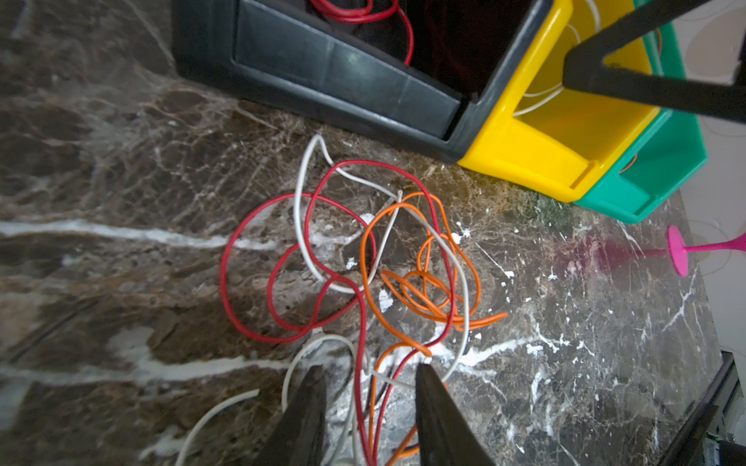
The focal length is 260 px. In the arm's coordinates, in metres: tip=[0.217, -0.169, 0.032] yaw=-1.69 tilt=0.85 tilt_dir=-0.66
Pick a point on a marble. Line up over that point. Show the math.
Marble: pixel (141, 160)
Spot straight below the gripper: (342, 366)
Gap right in the image: about -0.080 m
Gap up in the image: about 0.072 m
Image right, in the arm's axes = (cos(yaw), sin(yaw)) = (cos(-1.69), sin(-1.69)) = (-0.119, -0.993)
Image up, in the arm's axes = (-sin(yaw), cos(yaw)) = (0.993, -0.119)
Move = gap right * image right + gap up * image up = -0.080 * (-0.119, -0.993) + 0.072 * (0.993, -0.119) = (0.081, 0.071) m
Goal = tip + move = (0.217, -0.169) + (0.081, 0.071) = (0.298, -0.098) m
Length of the move = sqrt(0.081^2 + 0.071^2) = 0.108 m
Lined up before moving (within 0.02 m)? 0.108 >= 0.02, so no
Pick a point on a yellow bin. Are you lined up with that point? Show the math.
Yellow bin: pixel (553, 149)
Spot straight below the gripper: (342, 366)
Gap right in the image: about 0.111 m
Gap up in the image: about 0.106 m
Image right, in the arm's axes = (cos(yaw), sin(yaw)) = (cos(-1.69), sin(-1.69)) = (-0.119, -0.993)
Image up, in the arm's axes = (-sin(yaw), cos(yaw)) = (0.993, -0.119)
Move = gap right * image right + gap up * image up = 0.111 * (-0.119, -0.993) + 0.106 * (0.993, -0.119) = (0.092, -0.123) m
Goal = tip + move = (0.217, -0.169) + (0.092, -0.123) = (0.309, -0.292) m
Length of the move = sqrt(0.092^2 + (-0.123)^2) = 0.154 m
Lined up (within 0.02 m)? 0.154 >= 0.02, so no
